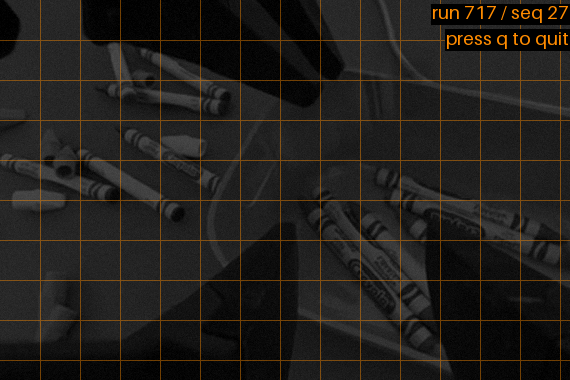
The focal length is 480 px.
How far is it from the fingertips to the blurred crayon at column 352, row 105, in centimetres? 12.4
